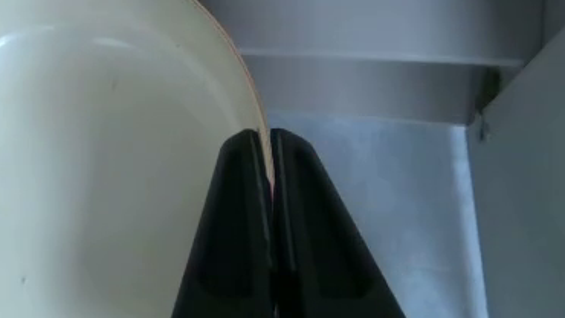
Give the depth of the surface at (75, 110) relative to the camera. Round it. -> 16cm.
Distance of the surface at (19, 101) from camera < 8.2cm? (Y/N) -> N.
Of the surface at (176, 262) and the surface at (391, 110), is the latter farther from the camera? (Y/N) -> Y.
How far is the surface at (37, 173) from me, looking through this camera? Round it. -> 16cm.
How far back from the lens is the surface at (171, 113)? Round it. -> 15cm.
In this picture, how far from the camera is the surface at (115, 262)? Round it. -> 15cm.
